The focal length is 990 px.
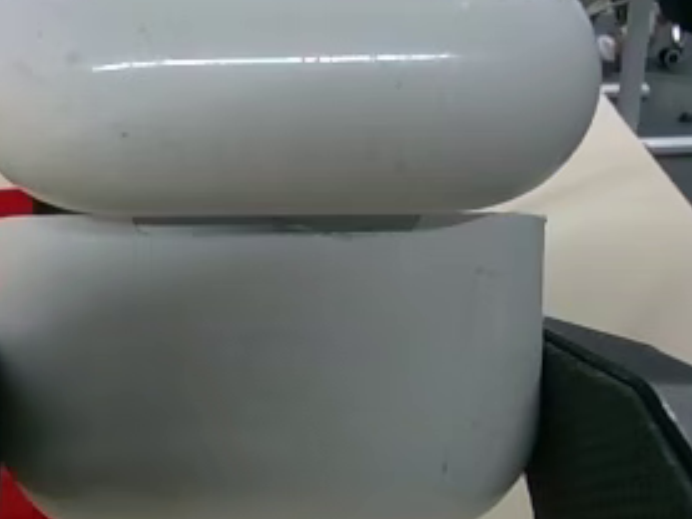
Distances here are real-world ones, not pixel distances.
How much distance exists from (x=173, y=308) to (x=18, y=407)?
18 mm

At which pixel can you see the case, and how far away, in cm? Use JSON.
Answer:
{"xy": [271, 268], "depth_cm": 8.3}

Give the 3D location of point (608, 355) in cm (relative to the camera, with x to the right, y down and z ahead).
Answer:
(2.2, 0.8, 9.0)

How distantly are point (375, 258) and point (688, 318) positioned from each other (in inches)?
10.16

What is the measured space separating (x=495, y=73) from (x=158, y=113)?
2.7cm

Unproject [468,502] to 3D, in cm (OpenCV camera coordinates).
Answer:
(1.0, 2.1, 8.8)

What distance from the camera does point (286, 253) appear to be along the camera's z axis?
0.274 ft

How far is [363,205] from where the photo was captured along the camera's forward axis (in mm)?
85

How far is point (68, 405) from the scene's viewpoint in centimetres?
8.5

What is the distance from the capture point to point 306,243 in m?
0.084

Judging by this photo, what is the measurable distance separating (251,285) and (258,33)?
0.069ft

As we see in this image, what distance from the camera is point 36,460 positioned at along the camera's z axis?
3.42 inches

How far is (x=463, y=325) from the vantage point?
0.284ft

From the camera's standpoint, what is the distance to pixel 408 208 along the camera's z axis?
0.086 meters

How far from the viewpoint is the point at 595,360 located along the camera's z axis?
90 millimetres
